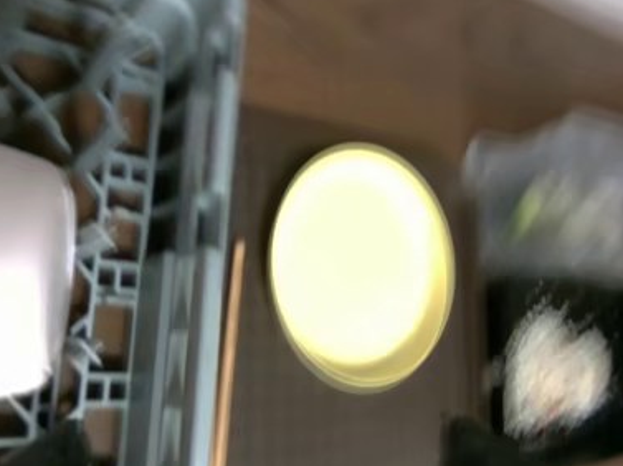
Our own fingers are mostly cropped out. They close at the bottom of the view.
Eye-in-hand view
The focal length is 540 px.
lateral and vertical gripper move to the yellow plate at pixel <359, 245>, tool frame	right 8 centimetres and down 11 centimetres
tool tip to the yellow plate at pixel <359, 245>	36 centimetres
